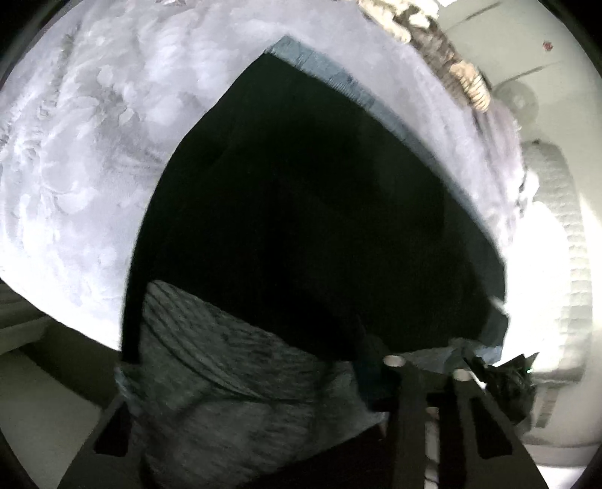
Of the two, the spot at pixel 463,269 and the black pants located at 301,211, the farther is the spot at pixel 463,269.
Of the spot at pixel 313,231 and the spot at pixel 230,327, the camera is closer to the spot at pixel 230,327.
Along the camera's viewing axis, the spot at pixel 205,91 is 15.4cm out.
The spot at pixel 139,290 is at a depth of 12.4cm.
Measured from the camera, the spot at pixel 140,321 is 12.2cm away.
